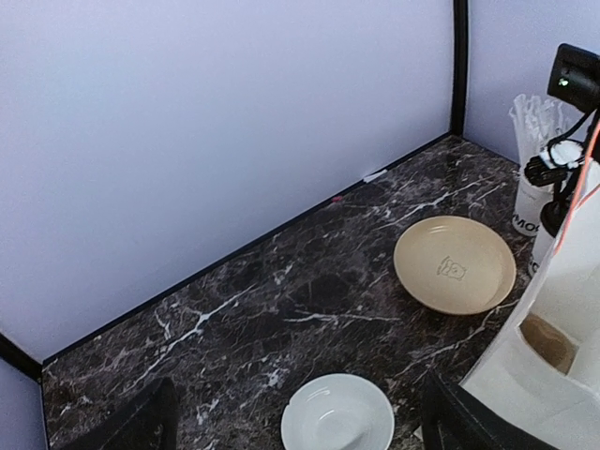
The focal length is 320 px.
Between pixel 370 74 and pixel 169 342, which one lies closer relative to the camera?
pixel 169 342

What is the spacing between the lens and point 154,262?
0.526m

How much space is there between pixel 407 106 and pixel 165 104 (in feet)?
1.735

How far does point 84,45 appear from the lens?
12.19 inches

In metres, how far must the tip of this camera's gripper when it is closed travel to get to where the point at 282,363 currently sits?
0.346

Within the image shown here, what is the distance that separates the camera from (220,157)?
50.4 cm

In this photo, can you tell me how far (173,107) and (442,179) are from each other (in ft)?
1.779

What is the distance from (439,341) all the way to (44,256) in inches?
23.67

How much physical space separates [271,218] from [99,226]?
1.040ft

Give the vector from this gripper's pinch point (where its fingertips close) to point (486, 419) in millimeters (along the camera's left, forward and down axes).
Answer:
(-45, -34, -7)

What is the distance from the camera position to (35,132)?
1.063 ft

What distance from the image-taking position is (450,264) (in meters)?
0.469

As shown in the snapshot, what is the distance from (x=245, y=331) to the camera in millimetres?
459

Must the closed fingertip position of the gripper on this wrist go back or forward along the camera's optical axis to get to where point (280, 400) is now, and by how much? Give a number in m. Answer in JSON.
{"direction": "forward", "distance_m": 0.279}

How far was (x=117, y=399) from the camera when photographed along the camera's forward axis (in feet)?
1.292

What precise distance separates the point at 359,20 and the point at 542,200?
0.450 m

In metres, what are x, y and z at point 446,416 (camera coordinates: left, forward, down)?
(-0.043, 0.072, 0.053)

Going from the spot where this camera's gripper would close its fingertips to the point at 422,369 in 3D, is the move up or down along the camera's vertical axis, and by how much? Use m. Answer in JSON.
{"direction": "down", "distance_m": 0.131}

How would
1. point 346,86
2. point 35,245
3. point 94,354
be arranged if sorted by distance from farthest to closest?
point 346,86 > point 94,354 > point 35,245

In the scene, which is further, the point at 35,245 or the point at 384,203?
the point at 384,203

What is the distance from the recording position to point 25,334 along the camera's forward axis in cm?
43.2

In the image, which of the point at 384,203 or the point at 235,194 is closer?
the point at 235,194

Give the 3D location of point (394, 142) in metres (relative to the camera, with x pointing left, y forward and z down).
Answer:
(-0.237, 0.706, -0.195)

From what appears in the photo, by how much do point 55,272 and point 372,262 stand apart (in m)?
0.527

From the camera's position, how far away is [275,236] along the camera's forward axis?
0.601m

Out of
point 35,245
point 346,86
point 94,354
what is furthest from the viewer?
point 346,86

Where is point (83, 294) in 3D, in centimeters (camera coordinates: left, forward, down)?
(36.4, 47.4, 12.0)
